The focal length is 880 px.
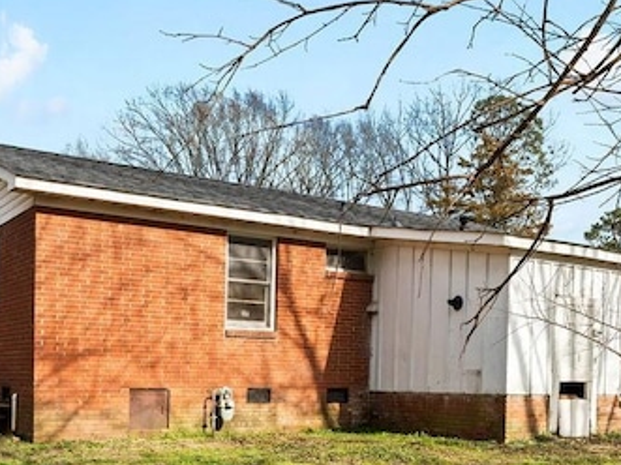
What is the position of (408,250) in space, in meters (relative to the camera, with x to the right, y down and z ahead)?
(1.60, 0.29, 14.40)

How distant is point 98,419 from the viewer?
12.0m

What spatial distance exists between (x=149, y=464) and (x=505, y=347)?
19.1ft

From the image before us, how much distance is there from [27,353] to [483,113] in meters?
10.5

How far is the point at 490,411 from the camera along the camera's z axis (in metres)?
13.0

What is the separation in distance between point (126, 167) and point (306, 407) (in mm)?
5229

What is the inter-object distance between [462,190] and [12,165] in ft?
34.4

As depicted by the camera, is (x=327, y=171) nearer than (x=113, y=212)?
No

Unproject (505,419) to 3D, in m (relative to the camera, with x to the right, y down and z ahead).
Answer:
(2.87, 2.74, 12.88)

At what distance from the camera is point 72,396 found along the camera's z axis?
38.6 feet

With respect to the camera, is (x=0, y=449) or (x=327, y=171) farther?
(x=327, y=171)

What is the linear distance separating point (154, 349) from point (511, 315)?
5.31m

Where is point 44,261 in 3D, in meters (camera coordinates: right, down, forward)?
(-3.54, 0.39, 11.72)

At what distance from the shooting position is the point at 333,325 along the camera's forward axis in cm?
1447

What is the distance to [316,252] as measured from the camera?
1439cm

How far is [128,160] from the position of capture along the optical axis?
37.3m

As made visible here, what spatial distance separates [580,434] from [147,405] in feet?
22.4

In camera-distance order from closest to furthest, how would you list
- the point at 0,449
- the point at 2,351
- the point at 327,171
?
the point at 0,449
the point at 2,351
the point at 327,171

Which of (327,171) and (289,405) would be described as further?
(327,171)

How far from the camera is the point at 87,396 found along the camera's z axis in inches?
469

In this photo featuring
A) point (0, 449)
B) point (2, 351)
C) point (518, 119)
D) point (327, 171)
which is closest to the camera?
point (518, 119)

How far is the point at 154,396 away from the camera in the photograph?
41.1ft

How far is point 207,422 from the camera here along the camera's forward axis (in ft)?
42.5
